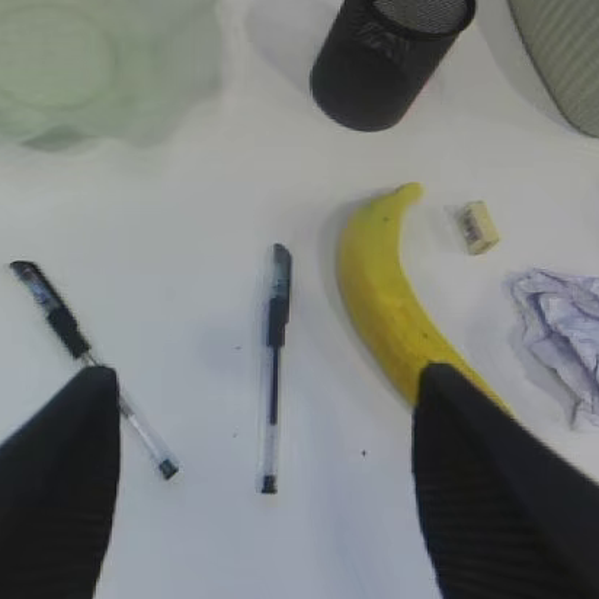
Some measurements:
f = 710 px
Prompt: Sliding the banana straight sideways out of the frame, which way is the longer trip, left or right?
Response: left

Prompt: Which way must the camera pan, left or right, for the banana to leave the frame without ever passing the middle?
Response: left

